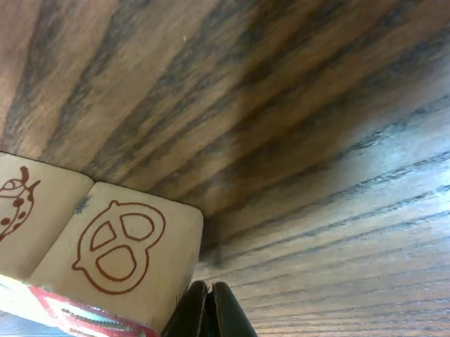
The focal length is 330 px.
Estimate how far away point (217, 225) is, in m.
0.09
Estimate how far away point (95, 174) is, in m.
0.08
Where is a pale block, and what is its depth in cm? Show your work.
Location: (117, 266)
Opposite edges: (63, 231), (190, 275)
Span in the image = sqrt((190 - 63)^2 + (275 - 231)^2) = 134 px
Physical span ≈ 3.1 cm
Depth = focal length * physical span / span in the image = 330 * 3.1 / 134 = 7.6 cm
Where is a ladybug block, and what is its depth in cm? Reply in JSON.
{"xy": [1, 214], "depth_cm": 7.5}
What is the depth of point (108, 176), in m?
0.08
